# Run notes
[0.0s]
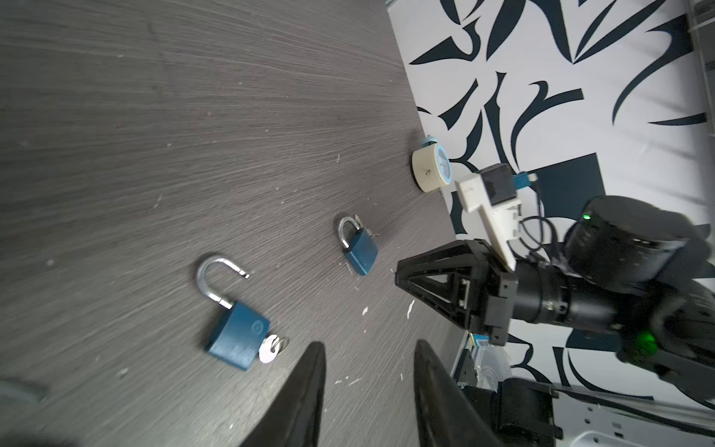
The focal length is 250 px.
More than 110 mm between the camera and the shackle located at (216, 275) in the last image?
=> Yes.
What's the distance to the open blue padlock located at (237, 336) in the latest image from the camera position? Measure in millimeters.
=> 190 mm.
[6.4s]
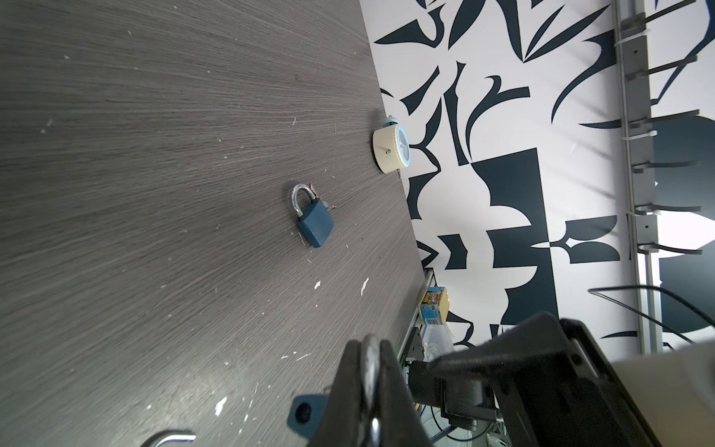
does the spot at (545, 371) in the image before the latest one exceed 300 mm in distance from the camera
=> Yes.
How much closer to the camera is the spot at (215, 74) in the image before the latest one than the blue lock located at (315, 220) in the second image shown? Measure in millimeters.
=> 65 mm.
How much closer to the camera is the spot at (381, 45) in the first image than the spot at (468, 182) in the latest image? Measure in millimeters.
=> 108 mm.
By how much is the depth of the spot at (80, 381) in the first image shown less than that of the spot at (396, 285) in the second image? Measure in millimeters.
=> 363 mm.
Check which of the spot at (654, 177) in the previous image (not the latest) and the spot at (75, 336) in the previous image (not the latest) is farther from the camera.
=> The spot at (654, 177) in the previous image (not the latest).
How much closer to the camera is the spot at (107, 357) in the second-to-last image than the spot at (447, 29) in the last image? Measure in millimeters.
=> 401 mm.
